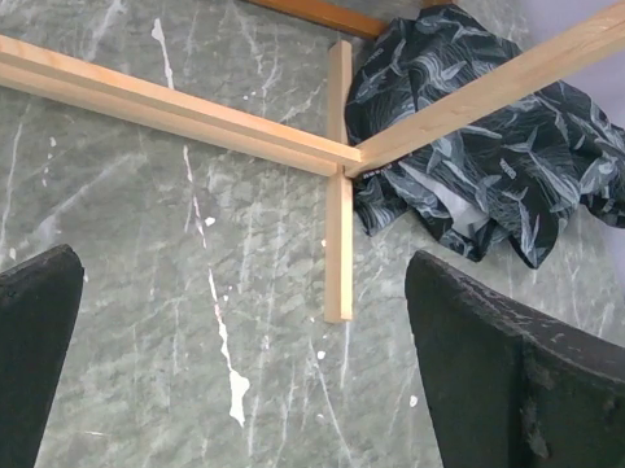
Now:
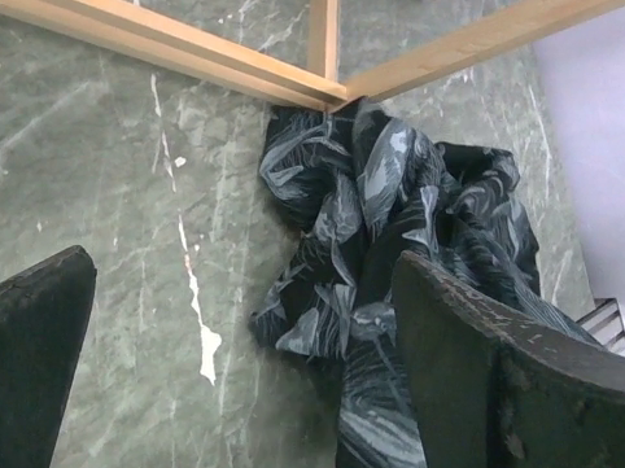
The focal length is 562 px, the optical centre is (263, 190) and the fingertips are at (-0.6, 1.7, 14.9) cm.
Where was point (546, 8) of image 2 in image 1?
[523, 71]
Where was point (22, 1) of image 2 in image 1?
[74, 90]
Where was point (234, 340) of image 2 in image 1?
[261, 384]
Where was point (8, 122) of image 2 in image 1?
[62, 190]
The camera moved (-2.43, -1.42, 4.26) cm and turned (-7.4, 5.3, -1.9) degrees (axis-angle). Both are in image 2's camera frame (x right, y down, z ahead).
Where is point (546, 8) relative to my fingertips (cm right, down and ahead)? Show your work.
Match in image 1: (523, 71)
Lens distortion: small
Without the rotation = (523, 71) rotated by (7.4, -5.3, 1.9) degrees = (475, 7)
Parallax in x = 475 - 546 = -71 px
Pixels from centre = 475 - 263 = 212 px
Depth = (focal length × move right - pixels from centre × move ahead) / parallax = (562 × (-2.43) - 212 × 4.26) / (-71) = (-1365.66 - 903.12) / (-71) = -2268.78 / (-71) = 32.0 cm
Right of the camera ≈ 16.3 cm
Down from the camera ≈ -10.5 cm
Offset = (right, down, depth) - fingertips = (16.3, -10.5, 32.0) - (-0.6, 1.7, 14.9) = (16.9, -12.2, 17.1) cm
If I closed now, would that point be between the fingertips? no
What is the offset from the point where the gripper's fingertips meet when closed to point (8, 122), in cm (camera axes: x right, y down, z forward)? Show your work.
Match in image 1: (62, 190)
Lens distortion: small
Without the rotation = (62, 190) rotated by (7.4, -5.3, 1.9) degrees = (0, 108)
Parallax in y = 108 - 122 = -14 px
Pixels from centre = 108 - 190 = -82 px
Depth = (focal length × move down - pixels from centre × move ahead) / parallax = (562 × (-1.42) - (-82) × 4.26) / (-14) = (-798.04 - (-349.32)) / (-14) = -448.72 / (-14) = 32.1 cm
Right of the camera = (x - centre x) × depth / focal length = (8 - 263) × 32.1 / 562 = -14.6 cm
Down from the camera = (y - centre y) × depth / focal length = (122 - 190) × 32.1 / 562 = -3.9 cm
Offset = (right, down, depth) - fingertips = (-14.6, -3.9, 32.1) - (-0.6, 1.7, 14.9) = (-14.0, -5.6, 17.2) cm
If I closed now, would that point be between the fingertips? no
